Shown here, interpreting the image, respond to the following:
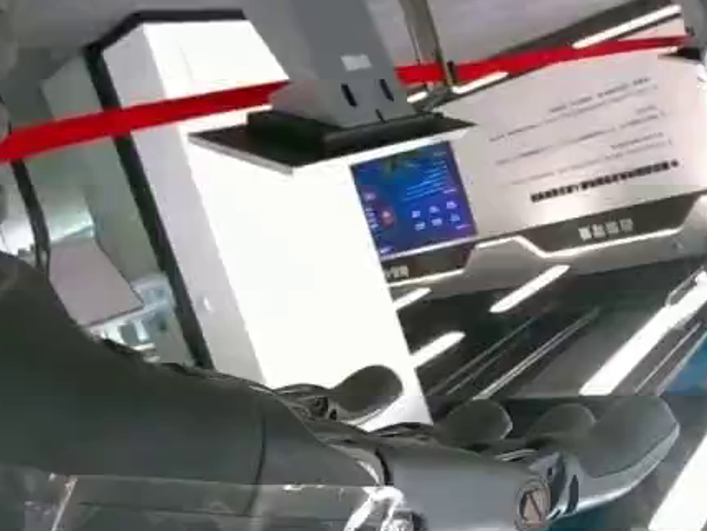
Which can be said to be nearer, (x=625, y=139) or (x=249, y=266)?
(x=249, y=266)

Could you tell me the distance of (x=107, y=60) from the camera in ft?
12.08

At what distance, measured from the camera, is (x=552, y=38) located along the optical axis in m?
6.67

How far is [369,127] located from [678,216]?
19.947 feet

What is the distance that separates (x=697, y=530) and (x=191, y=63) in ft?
9.78

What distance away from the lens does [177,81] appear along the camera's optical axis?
3.50m

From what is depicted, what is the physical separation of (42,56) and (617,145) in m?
5.21

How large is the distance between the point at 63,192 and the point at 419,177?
14.063ft

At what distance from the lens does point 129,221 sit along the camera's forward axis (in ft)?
12.97

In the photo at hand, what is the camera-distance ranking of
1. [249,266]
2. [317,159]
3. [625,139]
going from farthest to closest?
1. [625,139]
2. [249,266]
3. [317,159]

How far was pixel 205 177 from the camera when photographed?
137.35 inches

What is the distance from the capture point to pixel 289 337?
12.018 ft

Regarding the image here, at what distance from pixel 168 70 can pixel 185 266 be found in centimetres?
94.2

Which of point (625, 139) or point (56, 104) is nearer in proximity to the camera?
point (56, 104)

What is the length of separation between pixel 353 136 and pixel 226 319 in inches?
96.04

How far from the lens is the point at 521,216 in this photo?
7.70 meters

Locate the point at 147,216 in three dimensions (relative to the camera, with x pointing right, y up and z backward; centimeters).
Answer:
(-100.2, 24.7, -381.0)

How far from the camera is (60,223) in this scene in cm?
431.9

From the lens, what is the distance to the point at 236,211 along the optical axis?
140.32 inches

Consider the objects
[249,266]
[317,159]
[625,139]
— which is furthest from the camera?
[625,139]

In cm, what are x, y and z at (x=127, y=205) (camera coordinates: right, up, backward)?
(-112.5, 31.2, -391.4)

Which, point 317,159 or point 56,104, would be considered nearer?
point 317,159

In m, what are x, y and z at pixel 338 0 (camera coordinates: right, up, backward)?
(-0.025, 0.511, -1.389)
